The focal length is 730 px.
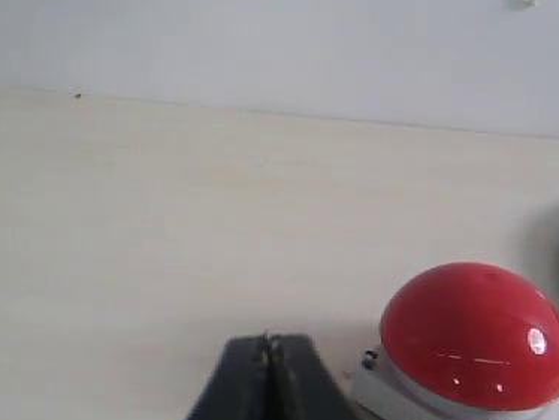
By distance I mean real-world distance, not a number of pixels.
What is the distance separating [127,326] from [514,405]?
0.718 ft

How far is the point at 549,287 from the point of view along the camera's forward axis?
1.617ft

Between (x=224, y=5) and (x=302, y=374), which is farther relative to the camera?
(x=224, y=5)

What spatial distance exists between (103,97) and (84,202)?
0.204 m

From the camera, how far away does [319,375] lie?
0.099m

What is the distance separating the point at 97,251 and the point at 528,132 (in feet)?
1.390

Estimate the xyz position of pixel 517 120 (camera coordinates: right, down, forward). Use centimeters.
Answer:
(22.2, -8.4, 69.5)

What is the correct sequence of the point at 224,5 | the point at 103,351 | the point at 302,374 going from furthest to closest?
1. the point at 224,5
2. the point at 103,351
3. the point at 302,374

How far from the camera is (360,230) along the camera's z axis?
539 mm

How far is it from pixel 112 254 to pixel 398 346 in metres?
0.229

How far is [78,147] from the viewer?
24.66 inches

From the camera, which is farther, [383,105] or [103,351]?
[383,105]

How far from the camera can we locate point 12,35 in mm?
694

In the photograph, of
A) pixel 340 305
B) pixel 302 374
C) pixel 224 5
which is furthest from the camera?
pixel 224 5

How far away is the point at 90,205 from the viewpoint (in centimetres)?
54.6

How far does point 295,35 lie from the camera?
2.188 ft

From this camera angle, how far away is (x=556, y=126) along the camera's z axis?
695 millimetres

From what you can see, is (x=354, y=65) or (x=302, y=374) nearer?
(x=302, y=374)

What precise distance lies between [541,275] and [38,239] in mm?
343

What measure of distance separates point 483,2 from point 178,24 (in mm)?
270

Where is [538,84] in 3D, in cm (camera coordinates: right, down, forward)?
(23.4, -11.3, 67.2)

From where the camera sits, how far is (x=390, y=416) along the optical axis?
0.371 m

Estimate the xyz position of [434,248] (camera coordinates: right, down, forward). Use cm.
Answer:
(10.9, 2.7, 52.4)
